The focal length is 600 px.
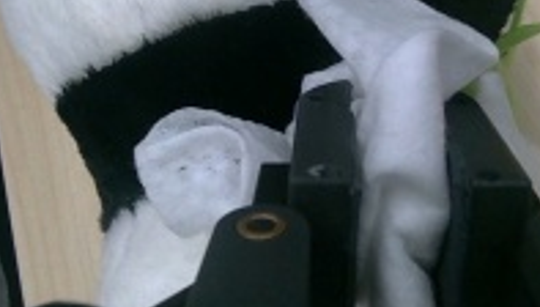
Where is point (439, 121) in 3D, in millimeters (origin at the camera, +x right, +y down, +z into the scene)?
(24, -4, 83)

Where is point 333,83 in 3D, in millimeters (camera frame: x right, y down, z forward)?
(10, -11, 96)

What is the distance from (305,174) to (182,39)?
70 mm

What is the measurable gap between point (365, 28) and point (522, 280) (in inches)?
1.68

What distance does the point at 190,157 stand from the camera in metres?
0.106

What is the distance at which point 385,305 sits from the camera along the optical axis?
79 millimetres

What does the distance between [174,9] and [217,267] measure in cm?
8.1

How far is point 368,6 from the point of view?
0.094 meters

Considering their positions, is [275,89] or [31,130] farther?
[31,130]

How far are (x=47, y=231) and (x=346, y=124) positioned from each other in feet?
0.638

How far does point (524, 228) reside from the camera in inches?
2.75

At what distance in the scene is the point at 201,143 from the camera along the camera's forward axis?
0.106m

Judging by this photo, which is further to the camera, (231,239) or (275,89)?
(275,89)

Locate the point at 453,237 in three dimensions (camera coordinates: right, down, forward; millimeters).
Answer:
(24, 11, 76)

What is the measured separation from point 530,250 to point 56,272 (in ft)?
0.695

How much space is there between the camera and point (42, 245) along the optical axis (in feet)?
0.814

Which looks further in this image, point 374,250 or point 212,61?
point 212,61

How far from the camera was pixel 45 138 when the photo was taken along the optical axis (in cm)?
26.3

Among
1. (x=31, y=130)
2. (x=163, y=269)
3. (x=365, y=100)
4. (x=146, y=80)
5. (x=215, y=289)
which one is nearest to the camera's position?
(x=215, y=289)

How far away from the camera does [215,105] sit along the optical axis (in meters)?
0.126

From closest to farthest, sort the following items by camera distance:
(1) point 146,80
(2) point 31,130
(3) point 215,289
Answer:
(3) point 215,289
(1) point 146,80
(2) point 31,130

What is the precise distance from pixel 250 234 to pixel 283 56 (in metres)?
0.056

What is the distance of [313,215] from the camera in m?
0.074
